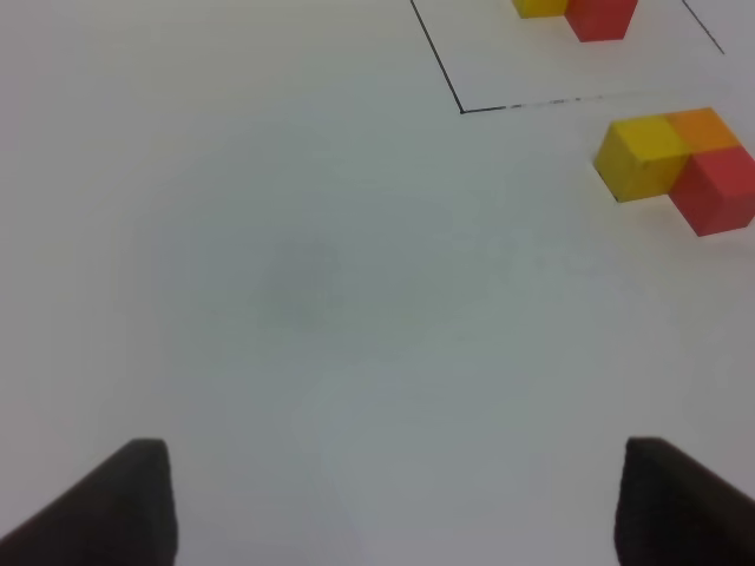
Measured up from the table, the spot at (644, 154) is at 3.5 cm.
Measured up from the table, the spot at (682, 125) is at 3.6 cm.
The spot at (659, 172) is 2.2 cm above the table.
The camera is 35.5 cm above the table.
